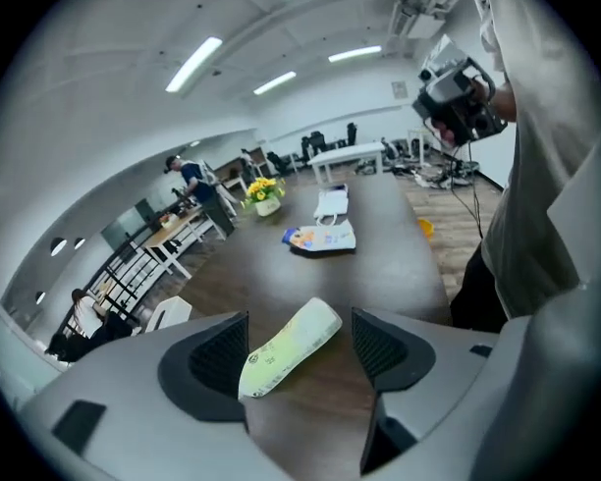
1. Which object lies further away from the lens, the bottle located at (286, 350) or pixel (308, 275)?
I think pixel (308, 275).
